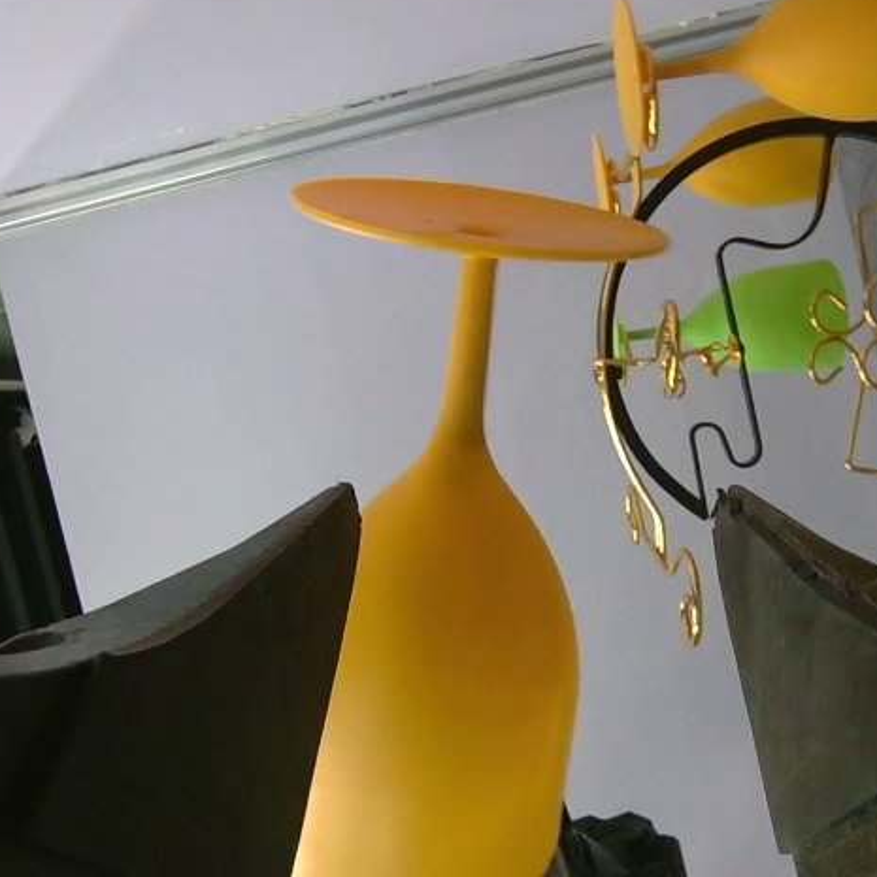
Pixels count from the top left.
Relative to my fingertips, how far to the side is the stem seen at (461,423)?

Should be 1.6cm to the left.

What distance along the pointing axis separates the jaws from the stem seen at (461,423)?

2.4cm or so.

